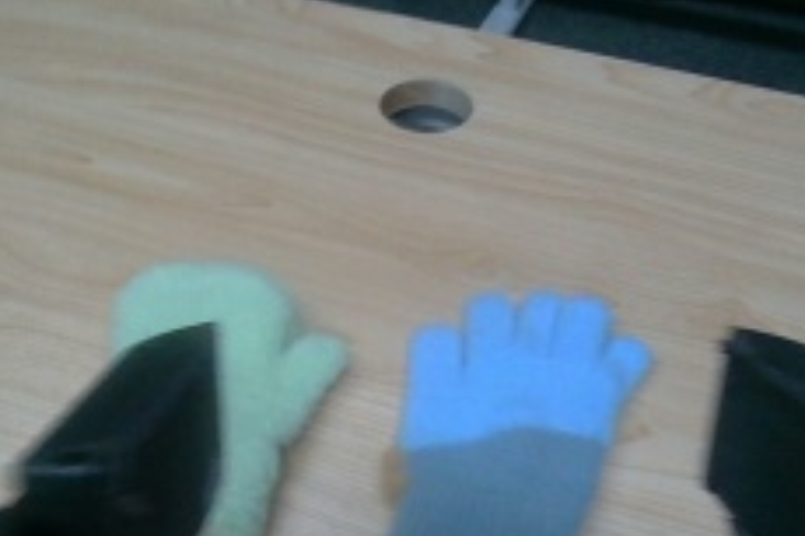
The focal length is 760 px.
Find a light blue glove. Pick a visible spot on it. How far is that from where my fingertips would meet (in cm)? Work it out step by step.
Where the fingertips would meet: at (450, 387), depth ≈ 11.2 cm
Light blue glove: at (523, 380), depth ≈ 27.8 cm
Ahead = object depth − fingertip depth = 27.8 − 11.2 = 16.6 cm
Right of the fingertips ≈ 3.9 cm
Down from the fingertips ≈ 0.7 cm
Straight-line distance = √(ahead² + right² + down²) = √(16.6² + 3.9² + 0.7²) = 17.1 cm
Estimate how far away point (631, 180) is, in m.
0.37
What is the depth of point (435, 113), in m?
0.41
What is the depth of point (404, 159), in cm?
37.8
